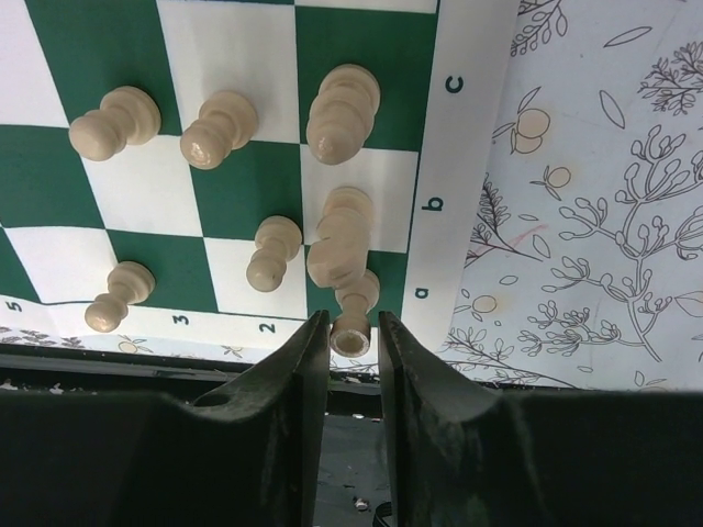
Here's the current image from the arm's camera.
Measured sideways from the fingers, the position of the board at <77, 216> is 9.9 centimeters to the left.
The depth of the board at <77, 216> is 15.5 centimeters.
